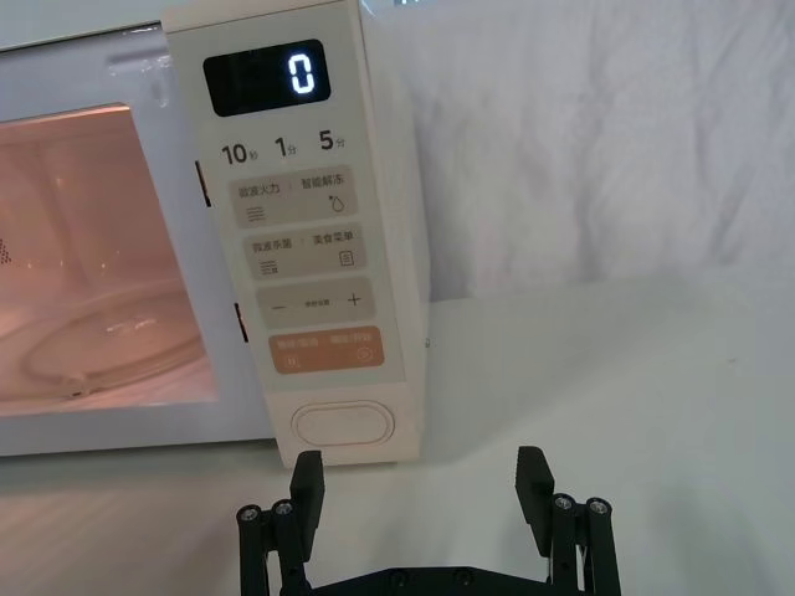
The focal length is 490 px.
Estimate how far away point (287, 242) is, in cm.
23.1
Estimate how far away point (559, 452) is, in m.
0.29
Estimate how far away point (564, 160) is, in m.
0.55
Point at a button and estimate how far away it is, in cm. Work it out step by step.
Location: (344, 424)
Opposite edges: (292, 428), (393, 419)
Size in pixels = sqrt((393 - 292)^2 + (428 - 419)^2) = 101 px
Actual size ≈ 5.7 cm
Distance = focal length * actual size / size in pixels = 490 * 5.7 / 101 = 27.7 cm
